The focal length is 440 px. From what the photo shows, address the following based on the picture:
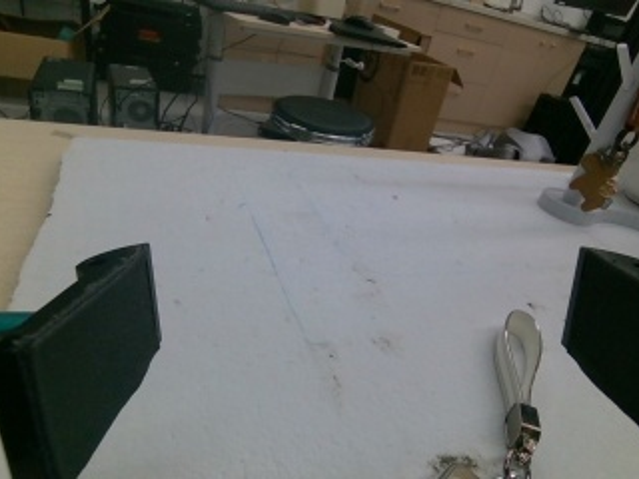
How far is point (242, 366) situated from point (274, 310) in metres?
0.04

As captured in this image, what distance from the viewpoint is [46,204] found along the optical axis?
0.31m

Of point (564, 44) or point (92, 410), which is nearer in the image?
point (92, 410)

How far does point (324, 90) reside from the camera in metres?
2.06

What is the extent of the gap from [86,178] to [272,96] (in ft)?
6.00

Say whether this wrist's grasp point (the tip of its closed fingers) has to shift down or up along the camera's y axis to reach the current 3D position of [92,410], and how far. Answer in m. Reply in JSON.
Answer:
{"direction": "down", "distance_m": 0.018}

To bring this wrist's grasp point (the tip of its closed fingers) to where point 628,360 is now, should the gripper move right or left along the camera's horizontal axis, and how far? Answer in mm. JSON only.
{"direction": "right", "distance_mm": 47}

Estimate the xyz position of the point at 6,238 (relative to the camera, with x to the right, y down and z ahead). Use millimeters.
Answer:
(-198, -1, 272)

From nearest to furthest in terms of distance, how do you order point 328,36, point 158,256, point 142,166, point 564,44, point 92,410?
point 92,410
point 158,256
point 142,166
point 328,36
point 564,44

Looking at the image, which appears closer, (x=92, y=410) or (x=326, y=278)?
(x=92, y=410)

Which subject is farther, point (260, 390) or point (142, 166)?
point (142, 166)

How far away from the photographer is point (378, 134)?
8.252ft

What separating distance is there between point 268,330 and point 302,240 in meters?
0.10

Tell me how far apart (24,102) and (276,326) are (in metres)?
2.44

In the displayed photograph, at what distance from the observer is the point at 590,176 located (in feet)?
1.42

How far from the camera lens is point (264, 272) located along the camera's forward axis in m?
0.27

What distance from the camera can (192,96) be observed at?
2.29 metres

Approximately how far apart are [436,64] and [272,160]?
6.956 ft

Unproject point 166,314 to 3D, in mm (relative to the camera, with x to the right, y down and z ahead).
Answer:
(-78, 38, 221)

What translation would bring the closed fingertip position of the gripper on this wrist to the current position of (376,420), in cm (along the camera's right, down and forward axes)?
(1.6, 7.4, 8.0)

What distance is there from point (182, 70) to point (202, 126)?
0.75m

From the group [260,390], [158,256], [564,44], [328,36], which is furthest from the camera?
[564,44]

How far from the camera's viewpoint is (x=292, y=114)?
1.23 metres

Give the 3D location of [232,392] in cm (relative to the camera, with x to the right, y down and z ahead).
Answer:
(-3.8, 6.7, 19.1)

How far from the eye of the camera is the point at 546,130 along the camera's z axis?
2910 mm

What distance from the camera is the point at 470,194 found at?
0.46m

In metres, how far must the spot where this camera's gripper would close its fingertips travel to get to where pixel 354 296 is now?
0.15
